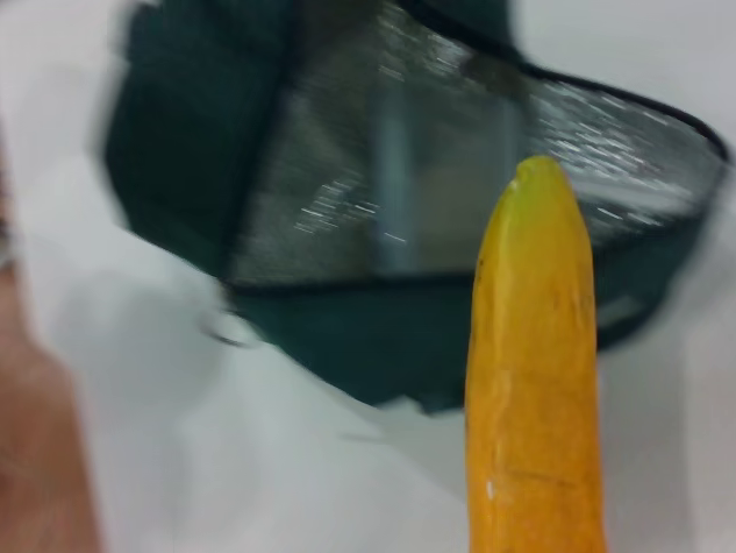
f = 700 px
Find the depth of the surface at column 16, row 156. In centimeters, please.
60.4 cm
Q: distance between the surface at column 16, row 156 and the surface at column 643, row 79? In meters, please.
0.497 m
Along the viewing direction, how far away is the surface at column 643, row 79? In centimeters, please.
45.6 cm
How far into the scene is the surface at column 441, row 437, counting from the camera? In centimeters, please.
37.8 cm
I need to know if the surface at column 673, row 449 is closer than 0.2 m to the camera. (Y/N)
N
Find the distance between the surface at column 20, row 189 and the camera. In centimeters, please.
58.4 cm
